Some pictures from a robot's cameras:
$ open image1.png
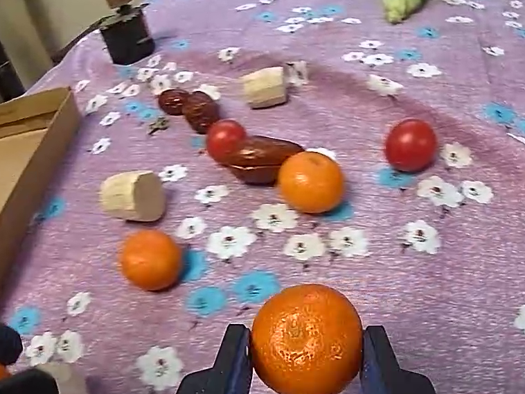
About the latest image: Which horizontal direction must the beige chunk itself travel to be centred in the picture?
Right.
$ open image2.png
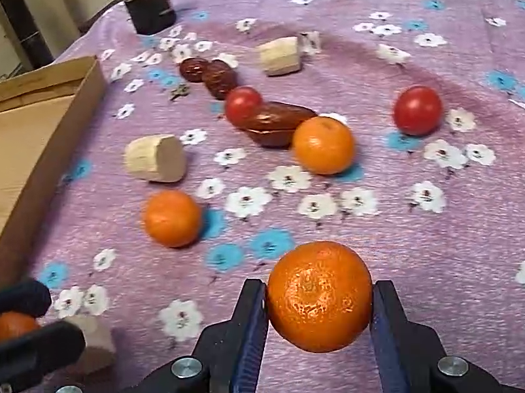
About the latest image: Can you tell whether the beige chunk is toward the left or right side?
Left.
